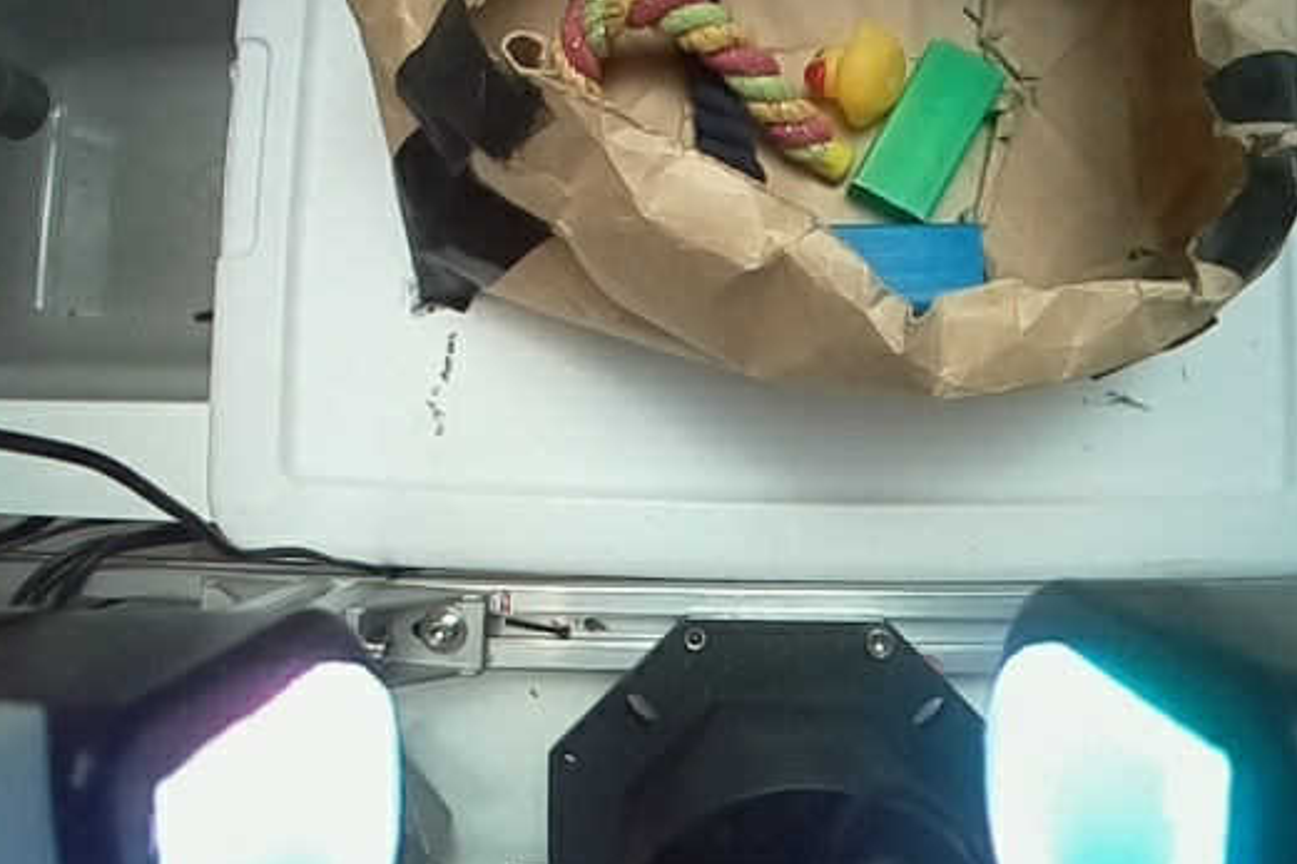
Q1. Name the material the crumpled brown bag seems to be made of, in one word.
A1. Paper

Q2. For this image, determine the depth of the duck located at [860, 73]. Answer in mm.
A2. 273

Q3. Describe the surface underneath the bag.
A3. It is a smooth white plastic-looking surface with a raised rim and a few dark marks.

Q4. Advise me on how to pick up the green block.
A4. Grip it across its narrower sides and lift it straight up, clear of the things next to it.

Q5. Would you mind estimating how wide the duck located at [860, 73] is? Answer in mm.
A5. 29

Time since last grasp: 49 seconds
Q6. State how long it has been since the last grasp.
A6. It has been 49 seconds since the last grasp.

